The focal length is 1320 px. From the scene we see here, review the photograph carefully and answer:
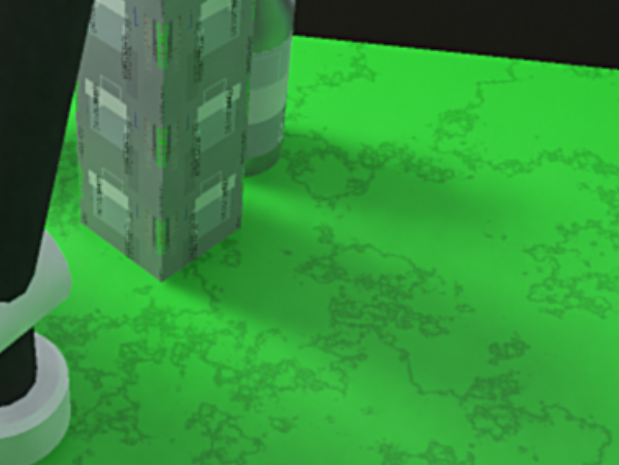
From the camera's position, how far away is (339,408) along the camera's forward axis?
0.692m

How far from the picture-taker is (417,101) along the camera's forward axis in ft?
2.909

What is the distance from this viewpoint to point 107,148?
0.714 metres

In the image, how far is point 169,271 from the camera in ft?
2.448

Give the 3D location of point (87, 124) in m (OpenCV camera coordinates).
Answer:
(-0.121, -0.059, 0.715)

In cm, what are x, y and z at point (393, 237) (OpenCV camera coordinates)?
(5.0, 0.3, 78.9)

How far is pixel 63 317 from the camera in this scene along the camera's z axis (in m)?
0.721

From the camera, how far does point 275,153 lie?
82.1cm

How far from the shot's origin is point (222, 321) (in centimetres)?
72.9

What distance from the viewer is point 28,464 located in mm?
644
